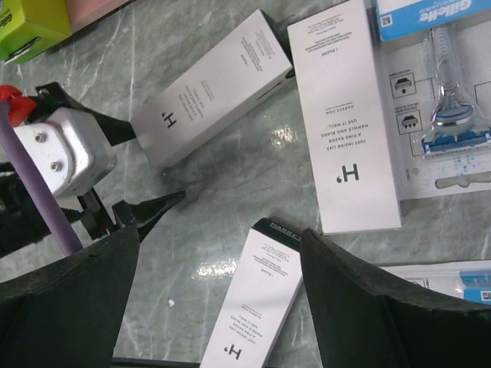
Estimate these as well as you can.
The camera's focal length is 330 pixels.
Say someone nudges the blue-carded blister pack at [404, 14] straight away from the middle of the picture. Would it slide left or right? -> right
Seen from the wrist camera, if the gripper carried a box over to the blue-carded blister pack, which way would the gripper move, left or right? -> right
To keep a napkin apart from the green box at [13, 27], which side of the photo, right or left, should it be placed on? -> right
